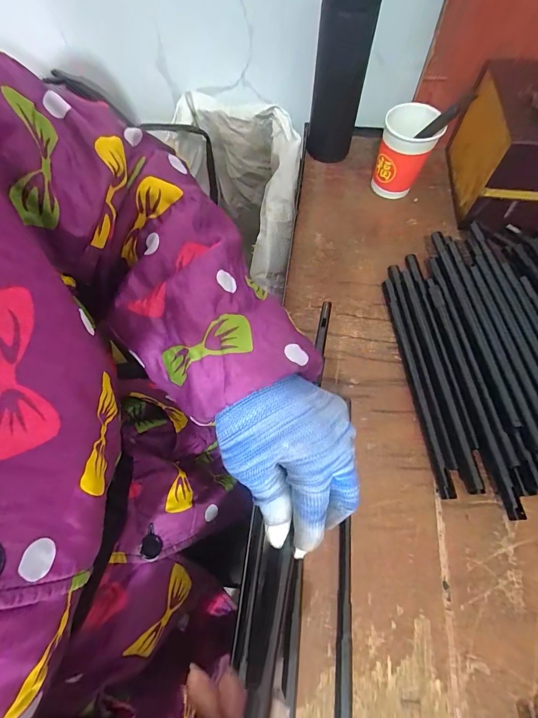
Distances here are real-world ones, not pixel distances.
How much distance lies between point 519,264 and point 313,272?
0.22m

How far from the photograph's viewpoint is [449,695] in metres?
0.22

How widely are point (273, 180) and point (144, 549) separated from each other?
461 mm

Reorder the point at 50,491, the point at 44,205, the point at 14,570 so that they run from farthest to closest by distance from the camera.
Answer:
the point at 44,205
the point at 50,491
the point at 14,570

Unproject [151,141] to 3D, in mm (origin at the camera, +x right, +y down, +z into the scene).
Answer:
(-85, -158, 233)

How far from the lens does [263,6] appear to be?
1.354 ft

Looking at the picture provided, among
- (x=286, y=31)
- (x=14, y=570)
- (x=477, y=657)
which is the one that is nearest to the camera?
(x=14, y=570)

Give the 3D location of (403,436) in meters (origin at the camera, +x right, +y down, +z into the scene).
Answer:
(0.126, 0.072, 0.301)

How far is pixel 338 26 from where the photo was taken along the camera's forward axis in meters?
0.38

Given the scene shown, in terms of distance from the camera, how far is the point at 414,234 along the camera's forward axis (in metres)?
0.42

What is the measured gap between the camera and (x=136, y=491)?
306 mm

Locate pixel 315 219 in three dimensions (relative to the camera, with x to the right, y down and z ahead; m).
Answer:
(0.061, -0.185, 0.426)

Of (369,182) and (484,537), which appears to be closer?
(484,537)

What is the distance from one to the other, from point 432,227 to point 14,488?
0.48 metres

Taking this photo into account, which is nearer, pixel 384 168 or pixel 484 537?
pixel 484 537

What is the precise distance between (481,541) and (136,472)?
0.31 m

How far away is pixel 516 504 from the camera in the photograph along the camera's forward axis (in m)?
0.26

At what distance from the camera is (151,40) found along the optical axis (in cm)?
45.0

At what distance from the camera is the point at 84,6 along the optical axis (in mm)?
427

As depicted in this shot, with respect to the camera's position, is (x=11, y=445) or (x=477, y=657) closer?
(x=11, y=445)

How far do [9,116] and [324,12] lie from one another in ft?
1.34

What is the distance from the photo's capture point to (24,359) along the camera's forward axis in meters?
0.15

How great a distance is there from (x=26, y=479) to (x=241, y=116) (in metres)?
0.51
